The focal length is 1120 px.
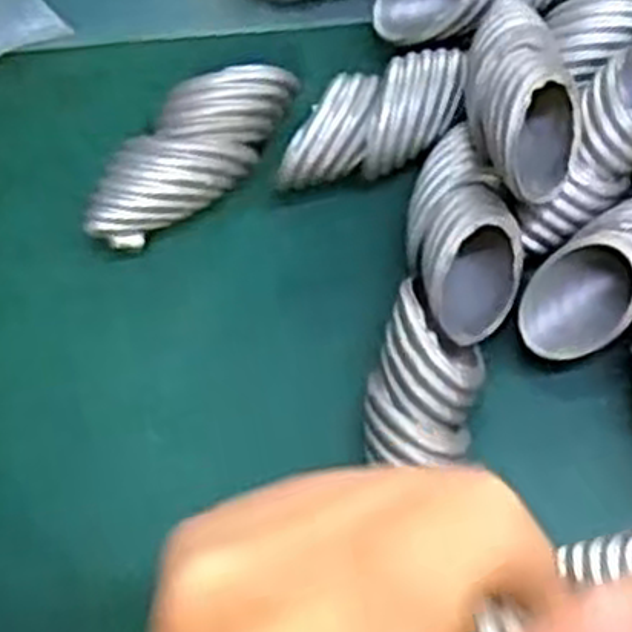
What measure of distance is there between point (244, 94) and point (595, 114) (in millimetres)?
94

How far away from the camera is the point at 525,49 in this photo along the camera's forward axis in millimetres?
285

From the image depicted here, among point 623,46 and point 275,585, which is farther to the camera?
point 623,46

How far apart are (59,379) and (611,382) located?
14.5 centimetres

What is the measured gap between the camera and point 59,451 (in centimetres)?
29.6

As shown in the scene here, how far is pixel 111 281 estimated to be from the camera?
1.008 feet

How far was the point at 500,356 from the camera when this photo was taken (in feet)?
0.94

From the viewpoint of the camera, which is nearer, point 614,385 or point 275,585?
point 275,585

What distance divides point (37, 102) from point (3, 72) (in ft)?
0.04

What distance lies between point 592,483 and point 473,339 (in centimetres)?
4.8

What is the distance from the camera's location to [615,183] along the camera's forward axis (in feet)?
0.95

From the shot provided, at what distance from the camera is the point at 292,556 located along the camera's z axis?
160 mm

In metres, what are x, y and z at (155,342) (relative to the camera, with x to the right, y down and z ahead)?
(-0.043, 0.007, 0.304)

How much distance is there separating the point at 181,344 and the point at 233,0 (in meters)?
0.11

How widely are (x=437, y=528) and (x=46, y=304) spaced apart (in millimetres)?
175

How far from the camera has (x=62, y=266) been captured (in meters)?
0.31

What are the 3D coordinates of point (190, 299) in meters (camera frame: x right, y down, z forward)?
(-0.034, -0.004, 0.306)

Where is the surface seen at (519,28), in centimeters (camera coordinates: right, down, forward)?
(5.3, -7.5, 28.8)

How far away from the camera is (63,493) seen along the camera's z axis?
0.960ft

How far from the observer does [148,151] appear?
0.984ft

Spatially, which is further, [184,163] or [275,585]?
[184,163]
